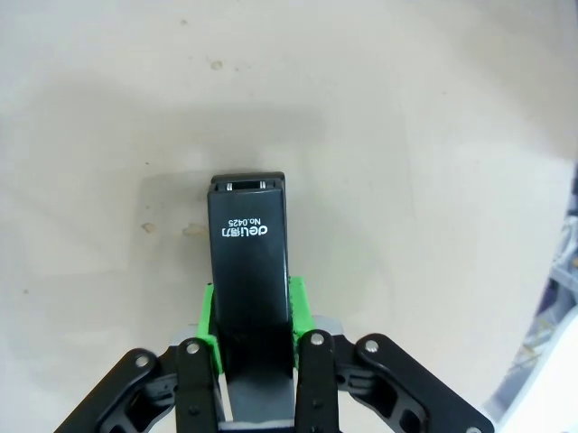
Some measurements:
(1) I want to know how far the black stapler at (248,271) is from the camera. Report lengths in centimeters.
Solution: Around 11.6 centimeters.
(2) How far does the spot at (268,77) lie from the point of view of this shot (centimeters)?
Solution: Around 13.8 centimeters.
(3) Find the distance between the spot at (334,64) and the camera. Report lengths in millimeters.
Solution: Around 143 millimeters.
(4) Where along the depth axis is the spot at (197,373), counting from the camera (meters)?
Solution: Around 0.092 meters.
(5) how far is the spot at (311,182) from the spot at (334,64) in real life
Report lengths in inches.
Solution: Around 2.3 inches.
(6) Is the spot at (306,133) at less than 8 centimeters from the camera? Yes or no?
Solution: No.
